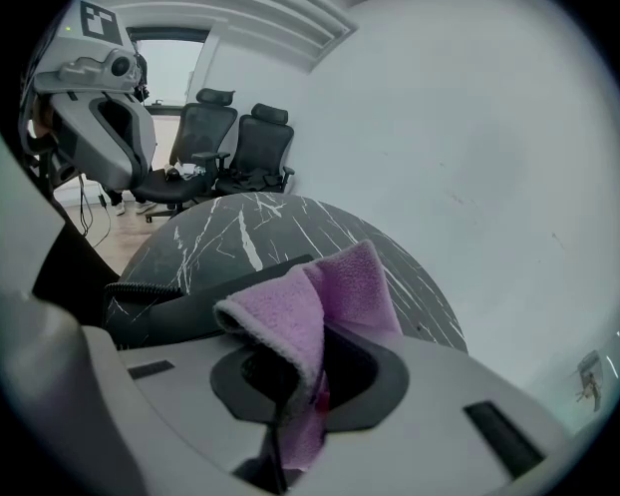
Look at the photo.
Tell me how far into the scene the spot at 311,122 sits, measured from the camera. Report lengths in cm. Around 103.6 cm.
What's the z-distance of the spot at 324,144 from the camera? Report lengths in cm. 93.2 cm or so.
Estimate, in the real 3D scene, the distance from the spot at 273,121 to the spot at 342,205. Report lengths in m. Estimated: 1.090 m.
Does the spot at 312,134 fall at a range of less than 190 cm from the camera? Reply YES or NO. YES.
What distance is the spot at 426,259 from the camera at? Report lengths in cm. That's 49.5 cm.
